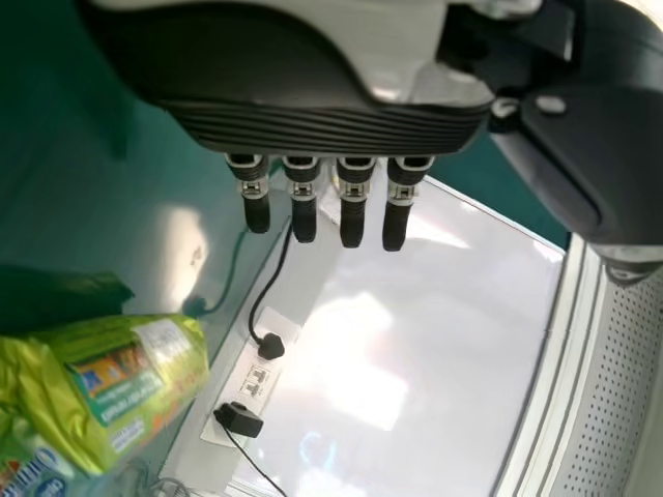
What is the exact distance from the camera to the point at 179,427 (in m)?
0.47

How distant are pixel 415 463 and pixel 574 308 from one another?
0.42 meters

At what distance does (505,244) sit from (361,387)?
0.37 metres

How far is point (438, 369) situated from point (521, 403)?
186 mm

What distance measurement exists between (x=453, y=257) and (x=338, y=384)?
11.30 inches

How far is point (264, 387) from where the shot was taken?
54.2cm

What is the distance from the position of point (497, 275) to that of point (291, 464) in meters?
0.47

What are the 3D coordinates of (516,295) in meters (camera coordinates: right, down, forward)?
(0.318, 0.106, 0.712)

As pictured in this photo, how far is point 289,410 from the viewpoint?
569mm

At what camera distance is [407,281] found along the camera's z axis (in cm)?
65.5

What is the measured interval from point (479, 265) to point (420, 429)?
0.977ft

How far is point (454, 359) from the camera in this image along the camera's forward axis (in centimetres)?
65.4

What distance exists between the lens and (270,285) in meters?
0.54

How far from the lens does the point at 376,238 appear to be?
0.66 metres

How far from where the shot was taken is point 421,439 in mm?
609

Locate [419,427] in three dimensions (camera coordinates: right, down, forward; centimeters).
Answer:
(12.2, 30.4, 61.3)

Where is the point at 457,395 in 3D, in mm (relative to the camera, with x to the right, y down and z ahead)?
(191, 262, 641)

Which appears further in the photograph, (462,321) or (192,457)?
(462,321)

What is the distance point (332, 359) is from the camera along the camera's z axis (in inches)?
23.68
